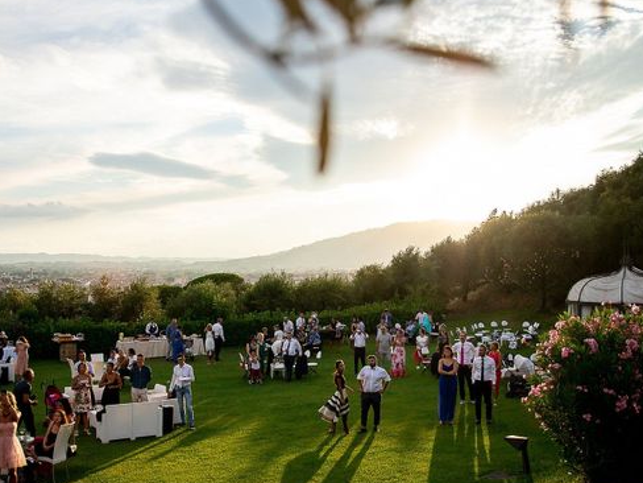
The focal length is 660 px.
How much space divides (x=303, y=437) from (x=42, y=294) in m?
29.8

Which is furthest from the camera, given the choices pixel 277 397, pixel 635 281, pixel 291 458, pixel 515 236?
pixel 515 236

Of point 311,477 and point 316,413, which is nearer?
point 311,477

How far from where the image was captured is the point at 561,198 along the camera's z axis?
5312 centimetres

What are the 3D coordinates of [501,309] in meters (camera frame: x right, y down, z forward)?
(11.07, 4.17, 41.42)

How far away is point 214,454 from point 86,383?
372 cm

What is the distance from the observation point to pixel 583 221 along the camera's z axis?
37.8 m

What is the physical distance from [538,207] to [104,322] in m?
35.4

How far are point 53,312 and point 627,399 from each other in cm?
3440

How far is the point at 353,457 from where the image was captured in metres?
11.6

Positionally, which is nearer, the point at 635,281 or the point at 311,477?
the point at 311,477

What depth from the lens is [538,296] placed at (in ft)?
135

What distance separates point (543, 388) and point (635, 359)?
143 cm

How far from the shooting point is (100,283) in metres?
38.7

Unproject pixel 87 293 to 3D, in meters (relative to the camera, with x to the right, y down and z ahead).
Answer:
(-14.14, 3.15, 39.41)

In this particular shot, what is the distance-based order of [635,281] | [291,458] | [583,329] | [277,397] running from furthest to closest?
[635,281]
[277,397]
[291,458]
[583,329]

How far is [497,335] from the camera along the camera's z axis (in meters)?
28.4

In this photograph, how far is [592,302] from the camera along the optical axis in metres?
25.7

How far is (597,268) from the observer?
38022 millimetres

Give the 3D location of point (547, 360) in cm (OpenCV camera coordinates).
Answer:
(330, 174, 986)

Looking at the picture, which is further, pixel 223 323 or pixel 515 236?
pixel 515 236

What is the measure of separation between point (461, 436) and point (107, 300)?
2889 centimetres

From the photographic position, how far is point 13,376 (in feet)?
68.6
